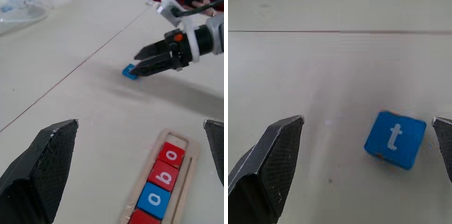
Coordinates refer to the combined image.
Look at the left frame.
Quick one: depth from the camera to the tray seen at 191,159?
Looks like 25.1 cm.
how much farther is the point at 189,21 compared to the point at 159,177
Approximately 4.2 cm.
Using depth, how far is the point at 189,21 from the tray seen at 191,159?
Looks like 20.4 cm.
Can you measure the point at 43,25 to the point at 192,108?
My estimate is 39.6 cm.
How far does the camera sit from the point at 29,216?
Its depth is about 6.2 cm.
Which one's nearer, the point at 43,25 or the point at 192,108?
That would be the point at 192,108.
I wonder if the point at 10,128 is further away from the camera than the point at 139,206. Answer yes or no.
yes
